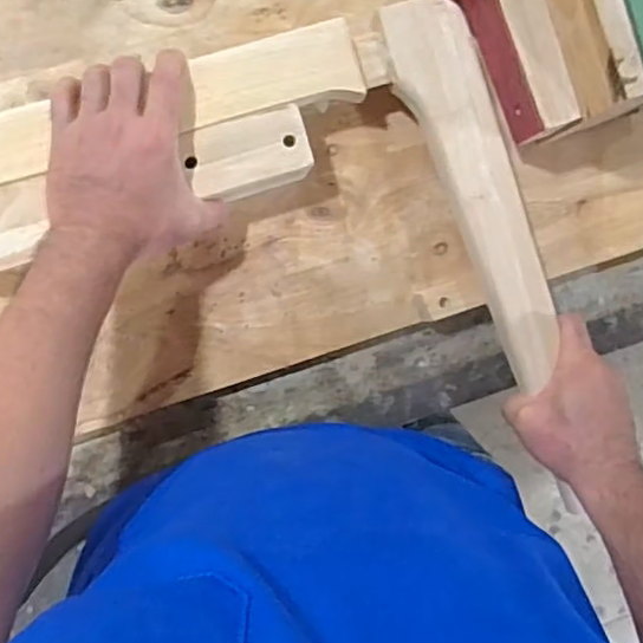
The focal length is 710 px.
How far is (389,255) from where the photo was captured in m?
0.61

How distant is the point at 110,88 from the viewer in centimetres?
49.2

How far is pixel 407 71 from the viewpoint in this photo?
1.829 feet

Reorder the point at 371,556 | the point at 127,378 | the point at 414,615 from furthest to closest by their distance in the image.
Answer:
the point at 127,378, the point at 371,556, the point at 414,615

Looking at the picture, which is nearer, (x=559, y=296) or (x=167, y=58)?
(x=167, y=58)

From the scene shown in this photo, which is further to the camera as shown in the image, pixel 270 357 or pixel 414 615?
pixel 270 357

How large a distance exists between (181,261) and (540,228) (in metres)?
0.31

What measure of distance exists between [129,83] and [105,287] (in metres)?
0.15

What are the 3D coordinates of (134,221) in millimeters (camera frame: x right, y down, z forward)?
(-128, -68, 478)

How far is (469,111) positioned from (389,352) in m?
0.21

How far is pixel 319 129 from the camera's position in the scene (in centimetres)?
60.1

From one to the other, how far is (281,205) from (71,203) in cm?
17.9

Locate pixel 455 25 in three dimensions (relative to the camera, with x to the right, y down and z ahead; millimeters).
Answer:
(101, -226, 558)

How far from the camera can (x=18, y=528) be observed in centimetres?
35.4

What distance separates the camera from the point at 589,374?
551mm

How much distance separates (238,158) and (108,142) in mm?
99

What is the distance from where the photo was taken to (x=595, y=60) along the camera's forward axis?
1.725 ft

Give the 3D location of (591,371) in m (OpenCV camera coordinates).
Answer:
(0.202, 0.038, 0.552)

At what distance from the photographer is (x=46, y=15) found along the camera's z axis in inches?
21.99

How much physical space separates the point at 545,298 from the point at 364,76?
225mm

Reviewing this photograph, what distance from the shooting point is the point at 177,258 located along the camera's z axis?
58.0 centimetres

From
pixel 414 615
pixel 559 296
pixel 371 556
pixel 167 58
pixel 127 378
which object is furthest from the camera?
pixel 559 296
